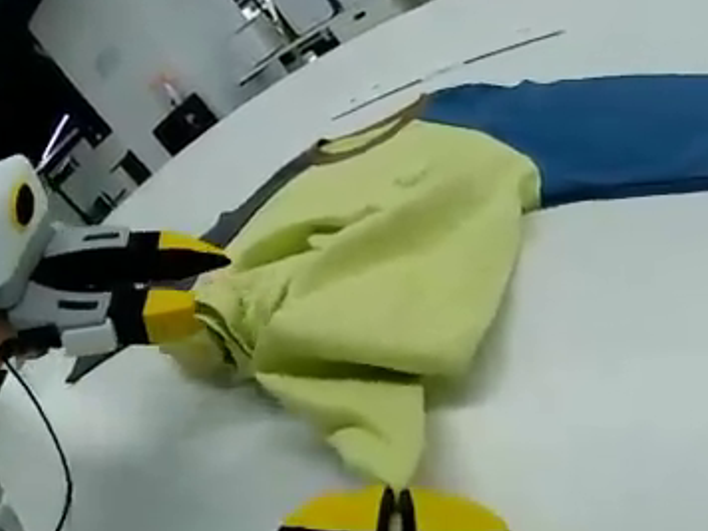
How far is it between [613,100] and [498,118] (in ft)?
0.281

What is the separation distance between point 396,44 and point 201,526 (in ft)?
2.353

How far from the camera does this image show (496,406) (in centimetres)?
14.0

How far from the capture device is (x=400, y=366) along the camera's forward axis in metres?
0.156

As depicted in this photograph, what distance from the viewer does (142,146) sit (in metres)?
2.839

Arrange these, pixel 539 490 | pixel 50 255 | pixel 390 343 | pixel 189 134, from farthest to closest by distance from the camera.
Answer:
pixel 189 134, pixel 50 255, pixel 390 343, pixel 539 490

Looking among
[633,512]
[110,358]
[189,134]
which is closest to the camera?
[633,512]

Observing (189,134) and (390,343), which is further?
(189,134)

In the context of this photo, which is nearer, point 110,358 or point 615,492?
point 615,492

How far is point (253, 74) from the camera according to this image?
2.469m

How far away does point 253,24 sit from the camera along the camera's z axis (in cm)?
221.5

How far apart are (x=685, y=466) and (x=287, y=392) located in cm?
15.2

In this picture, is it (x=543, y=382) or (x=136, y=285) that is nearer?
(x=543, y=382)

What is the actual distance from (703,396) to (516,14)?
0.539 m

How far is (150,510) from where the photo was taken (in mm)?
207

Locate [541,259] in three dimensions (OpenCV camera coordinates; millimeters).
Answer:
(84, -3, 175)

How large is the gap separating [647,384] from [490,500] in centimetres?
6.6

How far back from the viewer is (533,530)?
0.101m

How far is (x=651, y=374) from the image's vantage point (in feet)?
0.366

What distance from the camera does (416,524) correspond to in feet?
0.277

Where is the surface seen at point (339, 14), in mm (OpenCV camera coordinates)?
(-107, -1388, 2023)

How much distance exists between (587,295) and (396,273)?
0.084m

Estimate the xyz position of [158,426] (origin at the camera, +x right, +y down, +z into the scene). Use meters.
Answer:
(-0.143, 0.113, 0.263)
